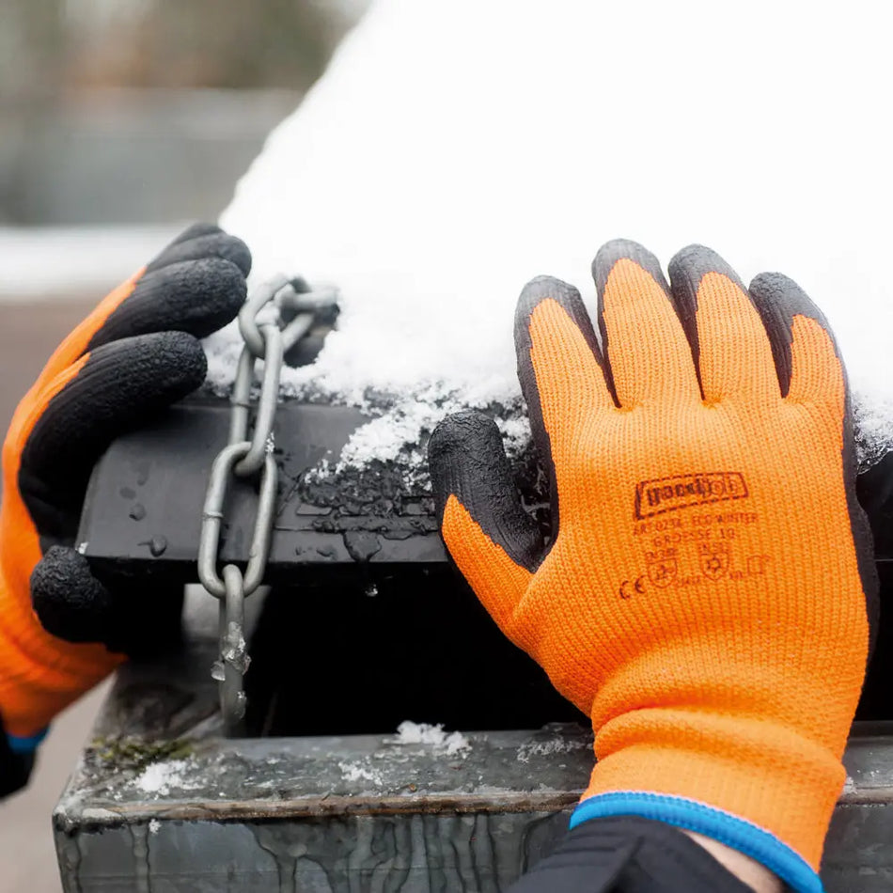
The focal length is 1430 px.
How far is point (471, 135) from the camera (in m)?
0.624
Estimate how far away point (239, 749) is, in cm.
51.7
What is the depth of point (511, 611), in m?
0.474
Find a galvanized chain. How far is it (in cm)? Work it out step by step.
Position in the image: (251, 463)
Opposite edges: (225, 723), (277, 279)
Span in pixels = √((277 - 225)² + (723 - 279)²) = 447 px
True span ≈ 15.5 cm
Distance from the camera = focal length · true span / span in pixels = 1430 · 15.5 / 447 = 49.6 cm
